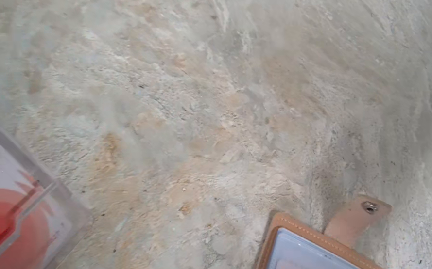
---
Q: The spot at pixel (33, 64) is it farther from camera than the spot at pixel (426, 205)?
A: Nope.
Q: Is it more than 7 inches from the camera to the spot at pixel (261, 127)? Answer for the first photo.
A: Yep.
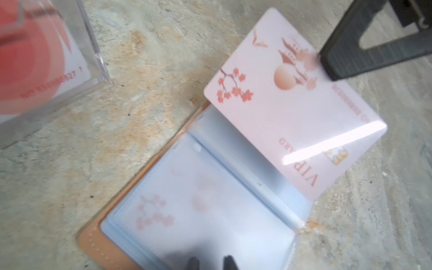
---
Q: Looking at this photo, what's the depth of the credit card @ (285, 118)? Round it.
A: Approximately 4 inches.
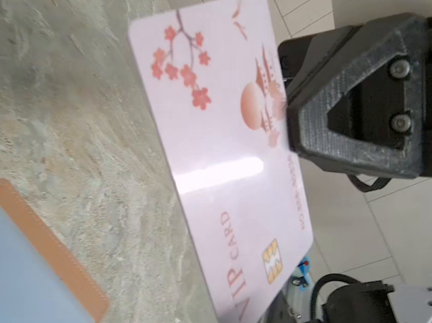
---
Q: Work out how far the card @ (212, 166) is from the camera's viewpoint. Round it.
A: Approximately 4 inches.
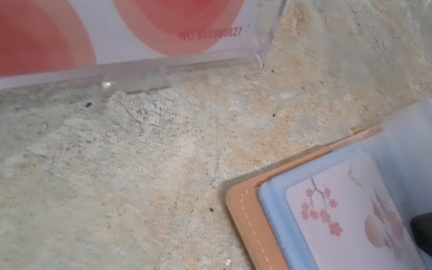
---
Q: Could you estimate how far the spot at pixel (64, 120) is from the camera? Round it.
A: Approximately 4 inches.
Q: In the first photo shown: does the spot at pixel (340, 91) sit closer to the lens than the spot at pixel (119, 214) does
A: Nope.
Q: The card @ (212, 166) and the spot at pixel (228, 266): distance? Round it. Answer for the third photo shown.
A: Approximately 1 inch.
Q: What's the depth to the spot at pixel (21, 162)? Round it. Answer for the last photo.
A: Approximately 4 inches.
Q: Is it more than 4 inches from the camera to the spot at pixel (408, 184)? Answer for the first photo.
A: Yep.
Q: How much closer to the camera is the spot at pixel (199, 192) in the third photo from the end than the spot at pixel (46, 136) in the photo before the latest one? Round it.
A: 5 inches.
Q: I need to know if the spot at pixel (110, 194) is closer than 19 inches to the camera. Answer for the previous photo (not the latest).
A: Yep.
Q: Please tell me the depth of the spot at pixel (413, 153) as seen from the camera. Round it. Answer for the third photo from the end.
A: Approximately 9 inches.
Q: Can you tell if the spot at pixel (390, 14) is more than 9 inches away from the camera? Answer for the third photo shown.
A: Nope.
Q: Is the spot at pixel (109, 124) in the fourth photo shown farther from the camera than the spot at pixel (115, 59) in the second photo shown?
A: Nope.
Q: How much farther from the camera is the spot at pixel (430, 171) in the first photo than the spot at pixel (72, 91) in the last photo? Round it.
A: 7 inches.
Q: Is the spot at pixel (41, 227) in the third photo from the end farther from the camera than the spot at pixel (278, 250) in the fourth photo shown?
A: Nope.
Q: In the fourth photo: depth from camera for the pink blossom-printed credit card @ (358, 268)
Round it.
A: Approximately 5 inches.
